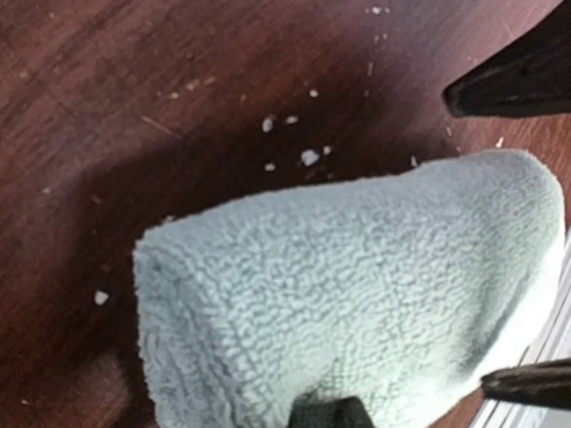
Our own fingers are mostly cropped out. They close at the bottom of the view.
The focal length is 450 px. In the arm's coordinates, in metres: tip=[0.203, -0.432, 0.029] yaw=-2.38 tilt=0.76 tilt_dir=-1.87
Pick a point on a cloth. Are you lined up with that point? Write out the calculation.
Cloth: pixel (385, 290)
Where the gripper would land if it went straight down: (255, 376)
Gap right in the picture ~ 0.005 m
Gap up in the picture ~ 0.034 m
Picture right, in the arm's axes = (cos(yaw), sin(yaw)) = (cos(-2.38), sin(-2.38)) = (-0.724, -0.690)
Picture up, in the arm's axes = (-sin(yaw), cos(yaw)) = (0.690, -0.724)
Move = gap right * picture right + gap up * picture up = 0.005 * (-0.724, -0.690) + 0.034 * (0.690, -0.724) = (0.020, -0.028) m
New position = tip + move = (0.203, -0.432) + (0.020, -0.028) = (0.223, -0.460) m
Length of the move = sqrt(0.020**2 + (-0.028)**2) = 0.034 m
Lined up (within 0.02 m)? 0.034 >= 0.02, so no
